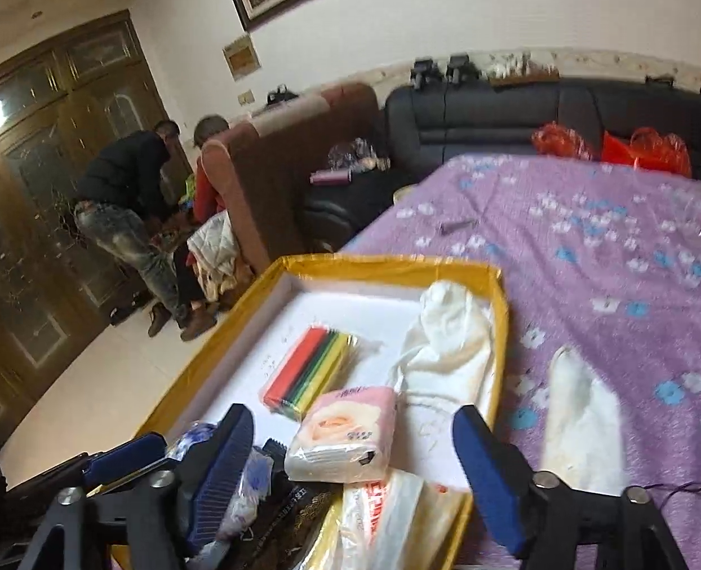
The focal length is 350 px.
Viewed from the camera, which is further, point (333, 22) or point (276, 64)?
point (276, 64)

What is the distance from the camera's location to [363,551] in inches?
4.71

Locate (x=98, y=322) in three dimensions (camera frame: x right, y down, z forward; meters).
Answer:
(-2.144, 0.264, 2.373)

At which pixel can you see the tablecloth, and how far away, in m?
(611, 243), 0.313 m

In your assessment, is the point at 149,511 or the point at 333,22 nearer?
the point at 149,511

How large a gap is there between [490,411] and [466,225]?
0.296 m

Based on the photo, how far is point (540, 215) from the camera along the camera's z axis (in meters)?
0.398

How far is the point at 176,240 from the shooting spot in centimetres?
194.6

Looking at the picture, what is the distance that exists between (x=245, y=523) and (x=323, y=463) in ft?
0.177

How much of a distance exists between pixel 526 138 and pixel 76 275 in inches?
123.05

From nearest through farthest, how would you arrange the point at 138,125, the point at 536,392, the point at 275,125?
the point at 536,392 → the point at 275,125 → the point at 138,125

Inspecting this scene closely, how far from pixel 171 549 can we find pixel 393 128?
5.516 ft

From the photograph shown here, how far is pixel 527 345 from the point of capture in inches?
9.69

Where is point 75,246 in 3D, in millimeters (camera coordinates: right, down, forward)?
(-2226, -377, 2154)

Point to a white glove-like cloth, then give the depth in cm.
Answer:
(582, 423), 15.6 cm

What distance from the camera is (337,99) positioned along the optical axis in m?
1.485

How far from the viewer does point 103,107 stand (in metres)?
2.117

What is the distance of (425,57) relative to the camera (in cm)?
143.1

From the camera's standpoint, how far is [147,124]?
2.498 m

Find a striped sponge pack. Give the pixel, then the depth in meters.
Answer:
(310, 374), 0.254 meters

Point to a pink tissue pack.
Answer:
[342, 432]
